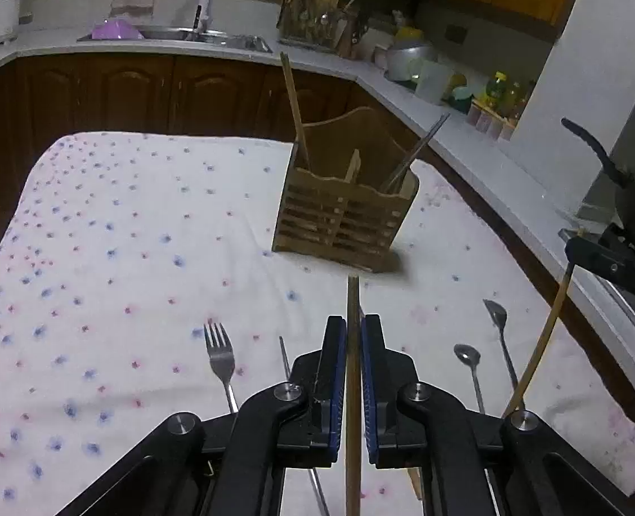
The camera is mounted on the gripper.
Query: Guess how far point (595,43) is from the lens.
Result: 23.0in
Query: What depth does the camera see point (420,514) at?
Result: 8.9in
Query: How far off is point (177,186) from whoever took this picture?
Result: 18.6in
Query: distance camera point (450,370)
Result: 14.0in
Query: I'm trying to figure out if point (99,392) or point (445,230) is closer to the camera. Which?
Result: Point (99,392)
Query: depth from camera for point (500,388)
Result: 13.6in
